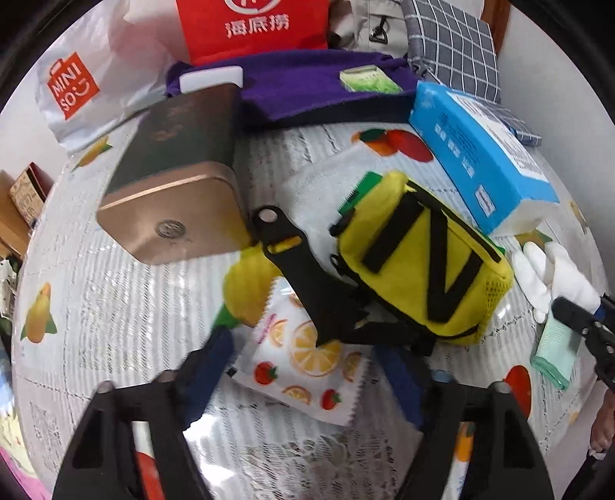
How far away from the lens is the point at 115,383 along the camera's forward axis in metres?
0.100

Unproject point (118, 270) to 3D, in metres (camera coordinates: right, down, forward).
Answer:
(-0.137, 0.003, 0.135)

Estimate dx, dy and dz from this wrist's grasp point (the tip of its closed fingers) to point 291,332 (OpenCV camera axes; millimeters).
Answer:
(-6, -2, -16)

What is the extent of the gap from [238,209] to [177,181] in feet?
0.110

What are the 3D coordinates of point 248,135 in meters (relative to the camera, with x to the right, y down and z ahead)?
(-0.049, -0.116, 0.181)

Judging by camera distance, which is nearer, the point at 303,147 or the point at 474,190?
the point at 474,190

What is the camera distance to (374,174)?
164 mm

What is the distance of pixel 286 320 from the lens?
0.118 metres

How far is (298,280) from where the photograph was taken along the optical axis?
129 mm

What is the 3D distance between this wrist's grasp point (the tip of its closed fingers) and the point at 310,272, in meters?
0.032

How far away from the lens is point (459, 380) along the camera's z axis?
105mm

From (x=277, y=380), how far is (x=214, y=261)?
79 millimetres

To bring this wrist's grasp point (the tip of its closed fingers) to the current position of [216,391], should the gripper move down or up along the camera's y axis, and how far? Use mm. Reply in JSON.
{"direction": "down", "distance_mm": 30}

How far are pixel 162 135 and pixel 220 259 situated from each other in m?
0.086

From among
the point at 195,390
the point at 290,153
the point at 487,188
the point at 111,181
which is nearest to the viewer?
the point at 195,390

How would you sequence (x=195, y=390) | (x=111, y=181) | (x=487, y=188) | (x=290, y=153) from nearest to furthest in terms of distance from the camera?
(x=195, y=390)
(x=111, y=181)
(x=487, y=188)
(x=290, y=153)

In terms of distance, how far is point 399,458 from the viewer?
0.290 feet

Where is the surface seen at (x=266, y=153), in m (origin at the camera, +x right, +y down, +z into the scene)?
(-0.031, -0.095, 0.180)

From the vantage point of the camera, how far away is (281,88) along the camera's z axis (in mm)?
238

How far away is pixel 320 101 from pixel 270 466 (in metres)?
0.262

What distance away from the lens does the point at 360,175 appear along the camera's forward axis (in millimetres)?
169

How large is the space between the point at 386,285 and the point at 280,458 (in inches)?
4.13

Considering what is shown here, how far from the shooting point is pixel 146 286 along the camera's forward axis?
0.429 feet

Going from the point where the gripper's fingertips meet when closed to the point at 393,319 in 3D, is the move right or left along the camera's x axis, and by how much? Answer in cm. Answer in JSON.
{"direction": "right", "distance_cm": 4.9}

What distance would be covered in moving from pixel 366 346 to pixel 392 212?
2.82 inches

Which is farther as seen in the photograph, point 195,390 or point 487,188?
point 487,188
